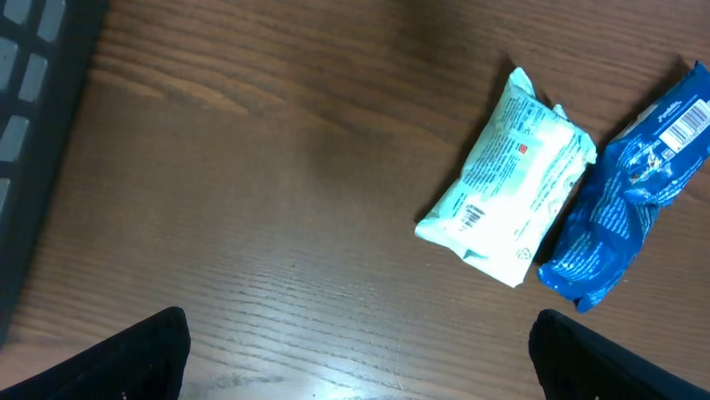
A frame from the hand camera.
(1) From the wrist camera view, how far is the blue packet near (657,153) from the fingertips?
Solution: about 26.1 cm
